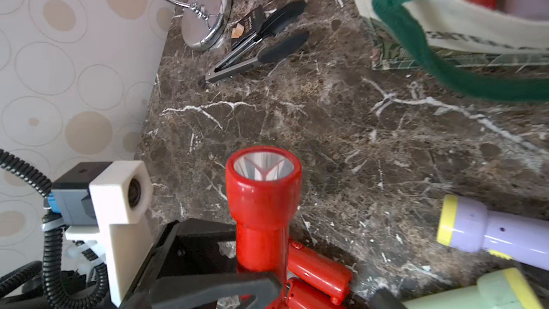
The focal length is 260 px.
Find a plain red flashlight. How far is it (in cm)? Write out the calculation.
Pixel: (263, 169)
Opposite edges: (230, 211), (292, 217)
Span in the image = √((292 − 230)² + (217 − 211)²) = 62 px
Physical span ≈ 3.7 cm
Distance = focal length × physical span ÷ span in the image = 260 × 3.7 ÷ 62 = 15.5 cm
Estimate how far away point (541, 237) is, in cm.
20.9
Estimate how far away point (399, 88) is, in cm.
32.3
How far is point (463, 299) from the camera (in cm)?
23.6
